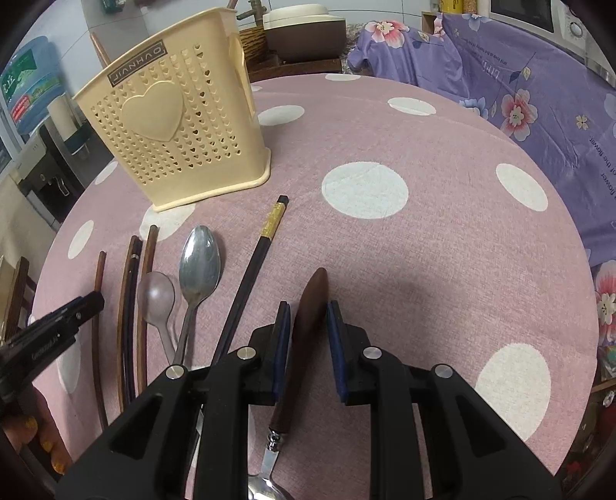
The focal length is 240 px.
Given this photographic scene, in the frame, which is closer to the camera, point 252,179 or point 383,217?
point 383,217

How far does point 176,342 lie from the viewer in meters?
0.13

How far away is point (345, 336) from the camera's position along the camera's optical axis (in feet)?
0.29

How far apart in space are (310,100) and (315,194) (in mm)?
216

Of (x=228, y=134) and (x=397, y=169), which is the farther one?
(x=397, y=169)

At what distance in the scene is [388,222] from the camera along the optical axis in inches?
6.35

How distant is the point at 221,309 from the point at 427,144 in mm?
247

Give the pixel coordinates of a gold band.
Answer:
(274, 220)

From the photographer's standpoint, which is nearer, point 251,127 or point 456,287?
point 456,287

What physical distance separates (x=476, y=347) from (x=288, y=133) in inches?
10.72

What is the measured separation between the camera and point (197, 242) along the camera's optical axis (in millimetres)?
151

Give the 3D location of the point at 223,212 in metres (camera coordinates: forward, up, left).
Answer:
(0.192, 0.031, 0.072)

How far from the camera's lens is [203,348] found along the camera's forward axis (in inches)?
5.04

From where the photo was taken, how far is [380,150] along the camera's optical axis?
0.21 meters

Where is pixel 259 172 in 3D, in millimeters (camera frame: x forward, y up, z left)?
(201, 67, 43)

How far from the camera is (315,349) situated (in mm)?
121

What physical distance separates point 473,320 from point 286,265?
12.5 centimetres

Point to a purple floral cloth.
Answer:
(539,89)

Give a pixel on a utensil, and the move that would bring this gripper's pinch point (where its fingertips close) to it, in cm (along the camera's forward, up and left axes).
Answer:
(312,303), offset (-0.4, 0.7, -0.1)

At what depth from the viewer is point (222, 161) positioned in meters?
0.18
